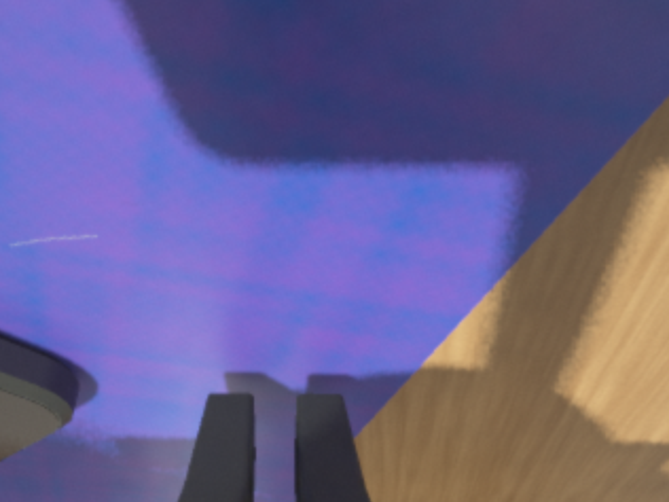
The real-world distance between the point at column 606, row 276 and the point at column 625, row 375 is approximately 3.1 cm.
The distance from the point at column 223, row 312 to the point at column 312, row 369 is 2.1 cm.
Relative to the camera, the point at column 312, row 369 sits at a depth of 9.8 cm.
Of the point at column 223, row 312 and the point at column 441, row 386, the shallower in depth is the point at column 223, row 312.
